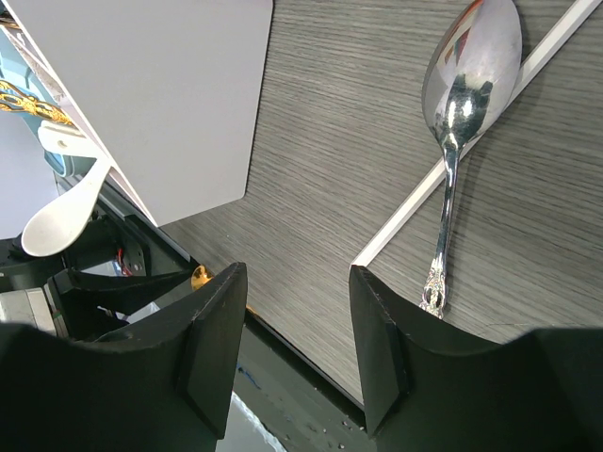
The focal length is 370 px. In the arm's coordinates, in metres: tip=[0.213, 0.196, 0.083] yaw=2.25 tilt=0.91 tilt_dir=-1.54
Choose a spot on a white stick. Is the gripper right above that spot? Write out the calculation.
White stick: pixel (566, 25)
Going straight down, the gripper lands at: (386, 228)
Offset right in the image ≈ 0.060 m
Offset up in the image ≈ 0.089 m
Image right, in the arm's axes = (cos(yaw), sin(yaw)) = (cos(2.25), sin(2.25)) = (-0.628, 0.778)
Image up, in the arm's axes = (-sin(yaw), cos(yaw)) = (-0.778, -0.628)
Move = offset right × image right + offset up × image up = 0.060 × (-0.628, 0.778) + 0.089 × (-0.778, -0.628) = (-0.107, -0.009) m
Target = tip + move = (0.213, 0.196) + (-0.107, -0.009) = (0.106, 0.187) m
Distance to move = √((-0.107)² + (-0.009)²) = 0.107 m
Lined up (within 0.02 m)? 0.107 ≥ 0.02, so no
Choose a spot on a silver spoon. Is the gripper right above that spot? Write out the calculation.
Silver spoon: pixel (474, 65)
Going straight down, the gripper lands at: (386, 228)
Offset right in the image ≈ 0.035 m
Offset up in the image ≈ 0.078 m
Image right, in the arm's axes = (cos(yaw), sin(yaw)) = (cos(2.25), sin(2.25)) = (-0.628, 0.778)
Image up, in the arm's axes = (-sin(yaw), cos(yaw)) = (-0.778, -0.628)
Move = offset right × image right + offset up × image up = 0.035 × (-0.628, 0.778) + 0.078 × (-0.778, -0.628) = (-0.083, -0.022) m
Target = tip + move = (0.213, 0.196) + (-0.083, -0.022) = (0.130, 0.174) m
Distance to move = √((-0.083)² + (-0.022)²) = 0.086 m
Lined up (within 0.02 m)? 0.086 ≥ 0.02, so no
